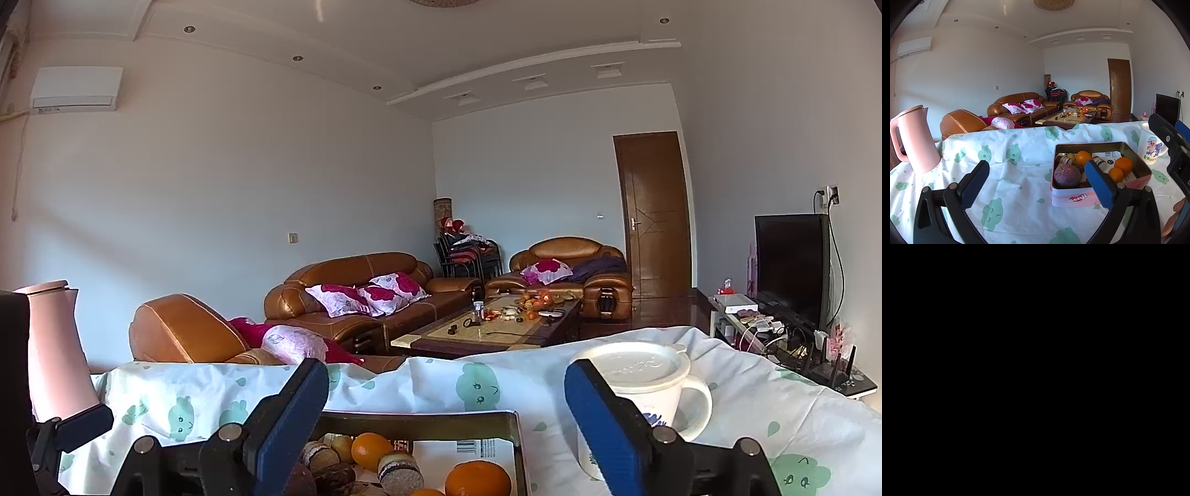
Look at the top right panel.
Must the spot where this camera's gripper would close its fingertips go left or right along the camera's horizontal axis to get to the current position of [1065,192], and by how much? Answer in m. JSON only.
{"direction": "right", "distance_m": 0.041}

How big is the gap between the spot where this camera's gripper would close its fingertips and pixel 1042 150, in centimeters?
17.8

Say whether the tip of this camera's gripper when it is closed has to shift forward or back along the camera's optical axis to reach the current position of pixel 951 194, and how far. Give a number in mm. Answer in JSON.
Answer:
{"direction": "back", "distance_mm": 82}

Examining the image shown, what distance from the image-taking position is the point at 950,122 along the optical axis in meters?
1.094

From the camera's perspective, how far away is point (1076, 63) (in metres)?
3.673

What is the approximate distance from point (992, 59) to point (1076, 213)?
3190 mm

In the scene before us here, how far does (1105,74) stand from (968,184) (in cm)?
455.6

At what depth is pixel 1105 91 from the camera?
3475mm

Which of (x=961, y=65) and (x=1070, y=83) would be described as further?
(x=1070, y=83)

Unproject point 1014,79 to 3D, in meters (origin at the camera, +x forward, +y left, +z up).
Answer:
(3.162, 0.641, 1.453)

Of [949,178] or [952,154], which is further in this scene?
[952,154]

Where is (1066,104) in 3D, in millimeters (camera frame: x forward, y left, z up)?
(3463, -941, 749)

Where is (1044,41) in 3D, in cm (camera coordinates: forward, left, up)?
(327.8, -28.0, 316.6)

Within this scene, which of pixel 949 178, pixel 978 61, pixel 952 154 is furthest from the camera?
pixel 978 61

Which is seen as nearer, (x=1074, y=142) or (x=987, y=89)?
(x=1074, y=142)

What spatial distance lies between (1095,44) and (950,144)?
4.885 metres

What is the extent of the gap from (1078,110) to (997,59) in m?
2.409

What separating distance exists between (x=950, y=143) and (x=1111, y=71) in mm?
4627

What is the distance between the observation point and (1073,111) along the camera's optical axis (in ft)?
7.095

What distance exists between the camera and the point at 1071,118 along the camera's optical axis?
1.773 metres

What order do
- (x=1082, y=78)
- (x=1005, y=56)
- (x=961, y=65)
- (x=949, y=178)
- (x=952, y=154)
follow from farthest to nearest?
(x=1082, y=78)
(x=1005, y=56)
(x=961, y=65)
(x=952, y=154)
(x=949, y=178)

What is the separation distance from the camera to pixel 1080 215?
0.133m

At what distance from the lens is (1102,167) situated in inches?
8.07

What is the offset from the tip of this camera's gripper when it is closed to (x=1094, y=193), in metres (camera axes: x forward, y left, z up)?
(0.006, -0.087, -0.063)

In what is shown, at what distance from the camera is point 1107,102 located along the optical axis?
2996 mm

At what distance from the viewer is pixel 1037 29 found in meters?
2.516

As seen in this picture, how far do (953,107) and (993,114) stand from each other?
0.917 m
